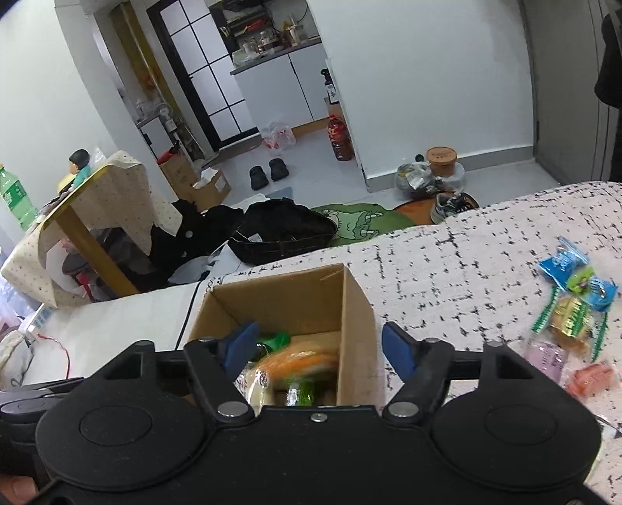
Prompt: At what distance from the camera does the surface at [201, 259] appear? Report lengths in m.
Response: The surface at [201, 259] is at a depth of 1.22 m.

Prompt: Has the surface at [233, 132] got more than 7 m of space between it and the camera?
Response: No

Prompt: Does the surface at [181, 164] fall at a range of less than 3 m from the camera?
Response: Yes

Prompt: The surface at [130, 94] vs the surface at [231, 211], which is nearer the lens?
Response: Between the surface at [130, 94] and the surface at [231, 211], the lens is nearest to the surface at [231, 211].

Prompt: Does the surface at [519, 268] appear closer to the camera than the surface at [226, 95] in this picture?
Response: Yes

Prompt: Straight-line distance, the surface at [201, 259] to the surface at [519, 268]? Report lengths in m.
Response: Measured in 3D, the distance from the surface at [201, 259] to the surface at [519, 268] is 1.21 m.

